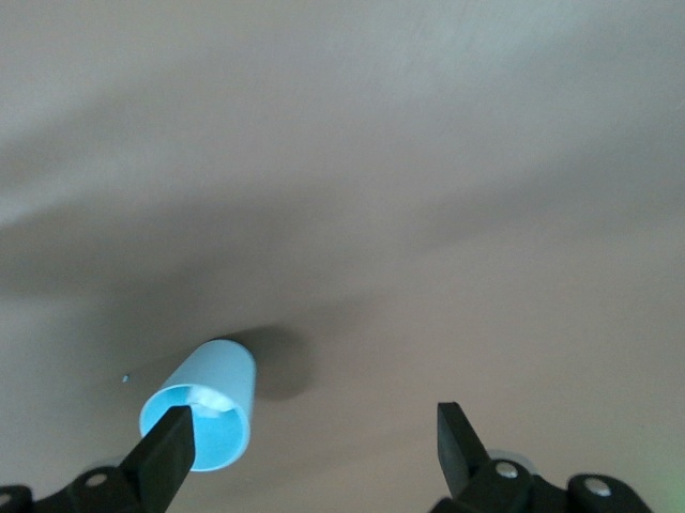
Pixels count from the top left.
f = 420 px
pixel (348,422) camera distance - 39.5 centimeters
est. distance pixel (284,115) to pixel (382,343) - 20.7 centimeters
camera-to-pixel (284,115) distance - 30.5 centimeters
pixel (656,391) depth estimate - 38.6 centimeters
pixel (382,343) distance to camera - 36.8 centimeters
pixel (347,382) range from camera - 38.0 centimeters
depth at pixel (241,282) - 34.7 centimeters
